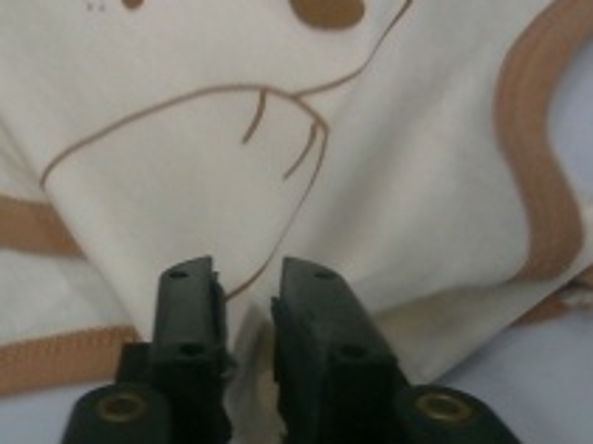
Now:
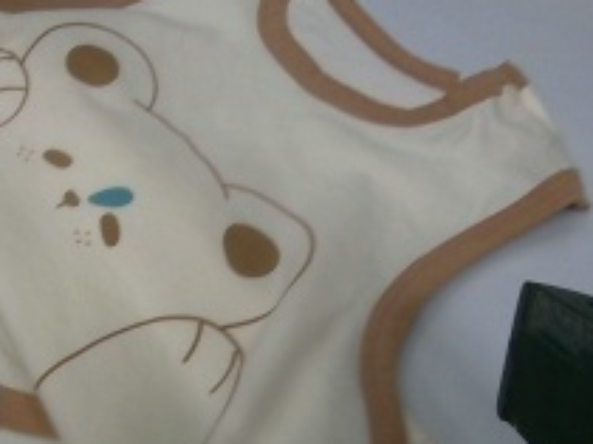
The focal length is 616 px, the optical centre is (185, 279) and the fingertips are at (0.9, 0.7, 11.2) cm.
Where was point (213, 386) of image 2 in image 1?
[287, 167]
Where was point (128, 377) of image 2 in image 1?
[168, 163]
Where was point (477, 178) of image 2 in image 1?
out of view
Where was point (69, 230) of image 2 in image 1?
out of view
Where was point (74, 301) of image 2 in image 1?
[87, 75]
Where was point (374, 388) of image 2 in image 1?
[521, 152]
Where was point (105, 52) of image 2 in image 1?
out of view
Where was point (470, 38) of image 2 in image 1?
out of view
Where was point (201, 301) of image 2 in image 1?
[262, 64]
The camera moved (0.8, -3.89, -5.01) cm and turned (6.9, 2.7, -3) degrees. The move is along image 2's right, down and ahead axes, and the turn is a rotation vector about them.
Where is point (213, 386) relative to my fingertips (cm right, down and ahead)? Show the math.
Match in image 1: (287, 167)
Lens distortion: small
Without the rotation = (287, 167) rotated by (-6.9, -2.7, 3) degrees = (260, 247)
Shift in y = 247 - 386 = -139 px
Pixels from centre = 247 - 279 = -32 px
Depth = (focal length * move down - pixels from centre * move ahead) / shift = (616 * (-3.89) - (-32) * (-5.01)) / (-139) = (-2396.24 - 160.32) / (-139) = -2556.56 / (-139) = 18.4 cm
Right of the camera = (x - centre x) * depth / focal length = (213 - 185) * 18.4 / 616 = 0.8 cm
Down from the camera = (y - centre y) * depth / focal length = (386 - 279) * 18.4 / 616 = 3.2 cm
Offset = (right, down, depth) - fingertips = (0.8, 3.2, 18.4) - (0.9, 0.7, 11.2) = (-0.1, 2.5, 7.2) cm
Between the fingers? no
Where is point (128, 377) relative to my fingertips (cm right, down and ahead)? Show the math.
Match in image 1: (168, 163)
Lens distortion: small
Without the rotation = (168, 163) rotated by (-6.9, -2.7, 3) degrees = (143, 237)
Shift in y = 237 - 377 = -140 px
Pixels from centre = 237 - 279 = -42 px
Depth = (focal length * move down - pixels from centre * move ahead) / shift = (616 * (-3.89) - (-42) * (-5.01)) / (-140) = (-2396.24 - 210.42) / (-140) = -2606.66 / (-140) = 18.6 cm
Right of the camera = (x - centre x) * depth / focal length = (128 - 185) * 18.6 / 616 = -1.7 cm
Down from the camera = (y - centre y) * depth / focal length = (377 - 279) * 18.6 / 616 = 3.0 cm
Offset = (right, down, depth) - fingertips = (-1.7, 3.0, 18.6) - (0.9, 0.7, 11.2) = (-2.6, 2.3, 7.4) cm
Between the fingers? no
